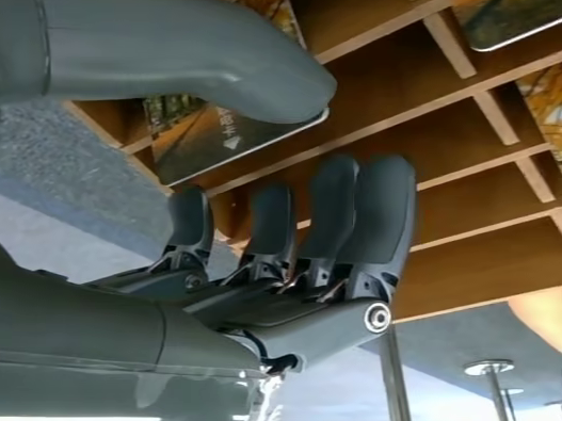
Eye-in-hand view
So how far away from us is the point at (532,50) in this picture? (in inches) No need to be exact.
Around 4 inches.
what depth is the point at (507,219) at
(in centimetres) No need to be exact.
Around 14 centimetres.
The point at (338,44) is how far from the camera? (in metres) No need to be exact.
Around 0.12 metres.
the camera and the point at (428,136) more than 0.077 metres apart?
Yep.
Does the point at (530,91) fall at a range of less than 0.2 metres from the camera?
Yep.
